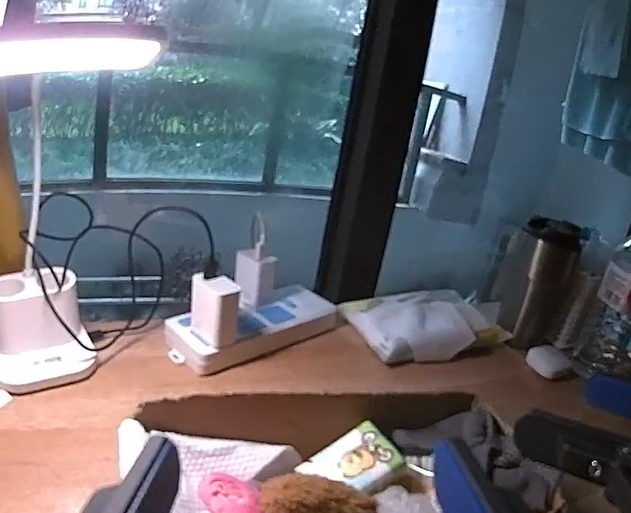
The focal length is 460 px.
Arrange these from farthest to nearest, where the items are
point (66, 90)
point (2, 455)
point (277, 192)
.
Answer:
1. point (277, 192)
2. point (66, 90)
3. point (2, 455)

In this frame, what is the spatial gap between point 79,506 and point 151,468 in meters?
0.23

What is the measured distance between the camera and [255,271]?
0.49 meters

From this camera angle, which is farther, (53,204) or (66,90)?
(66,90)

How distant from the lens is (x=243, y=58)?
54.0 cm

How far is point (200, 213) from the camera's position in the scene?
594 mm

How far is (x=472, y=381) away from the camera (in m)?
0.48

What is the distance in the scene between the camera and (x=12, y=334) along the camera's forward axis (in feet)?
1.14

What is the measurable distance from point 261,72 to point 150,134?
0.525ft

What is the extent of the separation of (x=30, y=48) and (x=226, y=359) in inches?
12.60

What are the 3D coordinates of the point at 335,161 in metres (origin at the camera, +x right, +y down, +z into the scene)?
(0.029, -0.136, 0.651)

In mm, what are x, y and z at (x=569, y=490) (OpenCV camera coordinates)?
(234, 200, 330)

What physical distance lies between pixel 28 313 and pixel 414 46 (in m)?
0.54

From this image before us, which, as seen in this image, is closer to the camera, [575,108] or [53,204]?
[53,204]

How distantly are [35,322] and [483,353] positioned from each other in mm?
501

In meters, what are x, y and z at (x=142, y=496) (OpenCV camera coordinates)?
(-0.037, 0.050, 0.083)

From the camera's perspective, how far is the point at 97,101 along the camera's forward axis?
1.588ft

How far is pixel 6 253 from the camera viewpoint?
1.211ft

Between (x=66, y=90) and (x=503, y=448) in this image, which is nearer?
(x=503, y=448)

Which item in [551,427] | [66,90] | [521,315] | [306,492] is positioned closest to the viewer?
[551,427]

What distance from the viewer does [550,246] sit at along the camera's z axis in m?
0.51

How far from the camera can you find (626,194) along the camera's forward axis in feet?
4.92

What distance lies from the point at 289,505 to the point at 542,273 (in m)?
0.45
